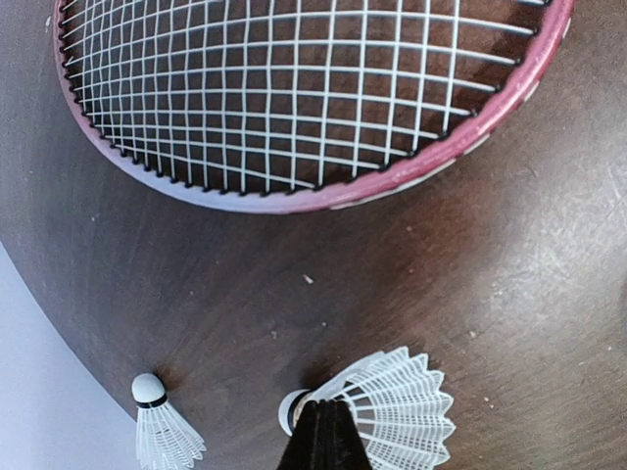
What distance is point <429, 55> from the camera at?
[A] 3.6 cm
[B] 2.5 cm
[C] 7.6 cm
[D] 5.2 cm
[C]
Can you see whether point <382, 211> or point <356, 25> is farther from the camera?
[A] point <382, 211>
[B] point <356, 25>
[A]
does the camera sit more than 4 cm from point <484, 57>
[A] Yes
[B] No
[A]
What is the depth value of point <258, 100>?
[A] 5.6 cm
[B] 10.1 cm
[B]
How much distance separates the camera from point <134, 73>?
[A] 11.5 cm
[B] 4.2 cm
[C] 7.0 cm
[A]
